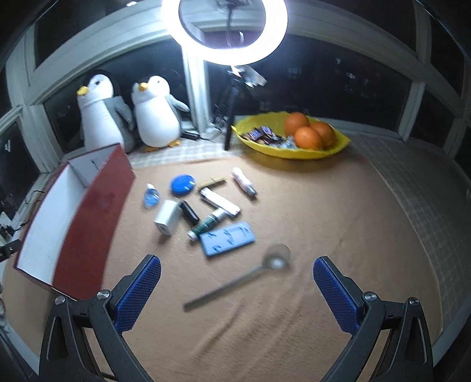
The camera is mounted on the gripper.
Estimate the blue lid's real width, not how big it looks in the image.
5.2 centimeters
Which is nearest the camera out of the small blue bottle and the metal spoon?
the metal spoon
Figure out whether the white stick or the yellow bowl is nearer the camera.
the white stick
